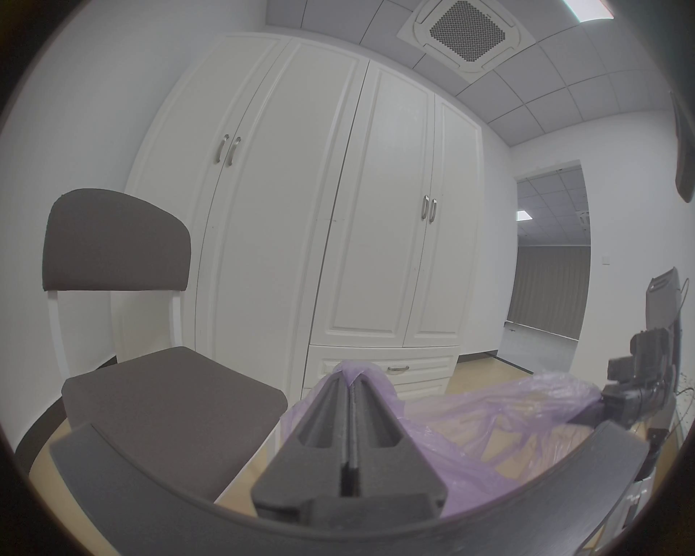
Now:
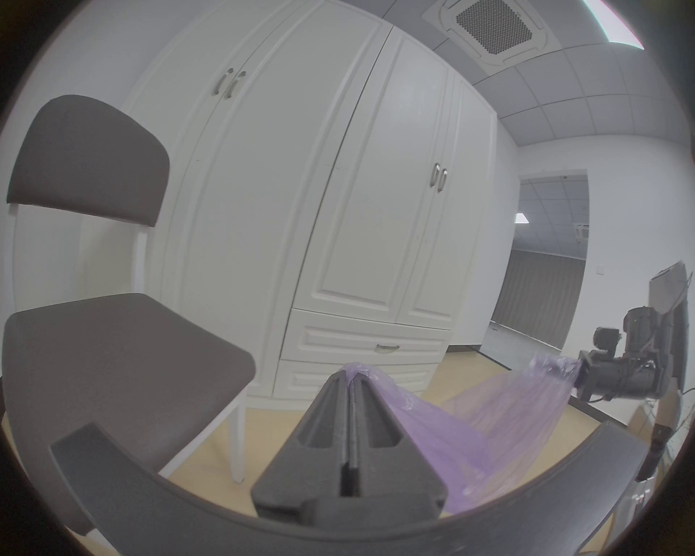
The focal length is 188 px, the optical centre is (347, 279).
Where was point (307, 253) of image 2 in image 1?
[318, 298]
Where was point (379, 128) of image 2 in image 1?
[368, 174]
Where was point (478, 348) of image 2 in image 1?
[495, 353]
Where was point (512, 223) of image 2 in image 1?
[514, 222]
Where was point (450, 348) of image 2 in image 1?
[463, 358]
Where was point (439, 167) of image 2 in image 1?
[428, 198]
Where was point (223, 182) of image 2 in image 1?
[239, 245]
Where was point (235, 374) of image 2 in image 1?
[272, 409]
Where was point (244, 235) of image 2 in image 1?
[262, 289]
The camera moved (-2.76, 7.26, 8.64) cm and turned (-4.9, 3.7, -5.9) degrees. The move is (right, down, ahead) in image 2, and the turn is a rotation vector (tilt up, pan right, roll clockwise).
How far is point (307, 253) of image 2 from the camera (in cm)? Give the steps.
In image 1: (318, 298)
Lens distortion: small
Corrected for the turn = (318, 298) rotated by (4.9, -3.7, 5.9) degrees = (305, 278)
Parallax in y = 278 − 253 = 25 px
Pixels from centre = 278 − 279 = -1 px
Depth = (focal length × move down − pixels from centre × move ahead) / parallax = (188 × 7.26 − (-1) × 8.64) / 25 = (1364.88 − (-8.64)) / 25 = 1373.52 / 25 = 54.9 cm
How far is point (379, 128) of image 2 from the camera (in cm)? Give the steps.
In image 1: (368, 174)
Lens distortion: too large to triangulate
Depth ≈ 52.3 cm
